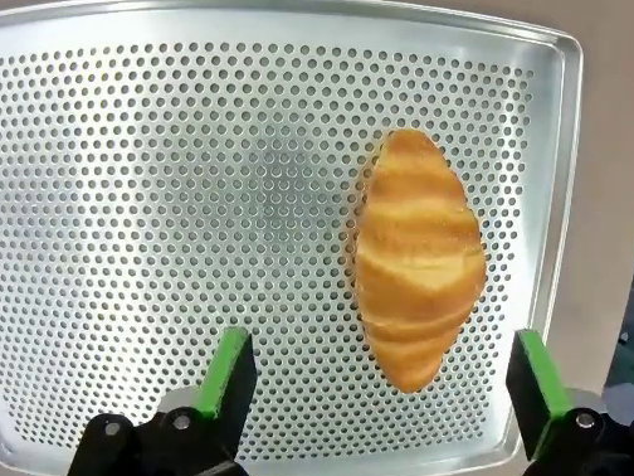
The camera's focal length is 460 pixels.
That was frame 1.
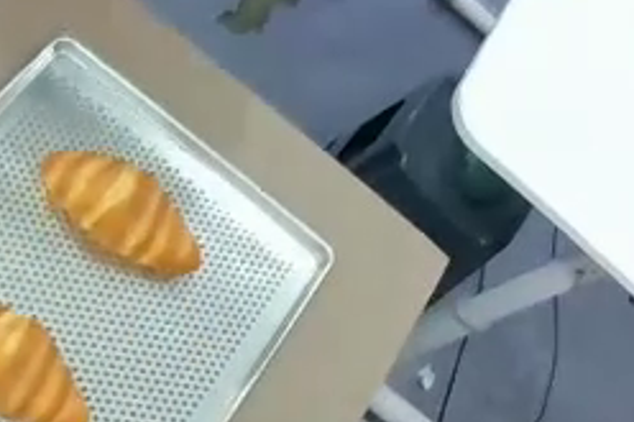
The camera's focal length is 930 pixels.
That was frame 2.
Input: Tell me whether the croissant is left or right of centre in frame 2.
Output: left
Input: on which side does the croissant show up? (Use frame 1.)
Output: right
